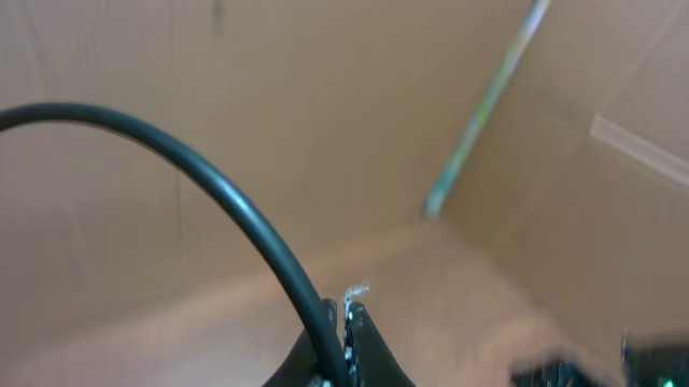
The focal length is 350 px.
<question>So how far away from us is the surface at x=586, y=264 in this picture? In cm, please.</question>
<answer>77.5 centimetres</answer>
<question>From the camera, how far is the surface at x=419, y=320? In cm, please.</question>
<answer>77.7 centimetres</answer>
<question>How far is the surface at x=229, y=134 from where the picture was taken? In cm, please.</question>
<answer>51.9 centimetres</answer>
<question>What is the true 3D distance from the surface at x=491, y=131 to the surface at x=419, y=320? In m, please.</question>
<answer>0.494 metres</answer>
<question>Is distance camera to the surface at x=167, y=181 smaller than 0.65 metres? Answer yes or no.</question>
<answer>yes</answer>
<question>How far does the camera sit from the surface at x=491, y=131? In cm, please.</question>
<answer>87.6 centimetres</answer>
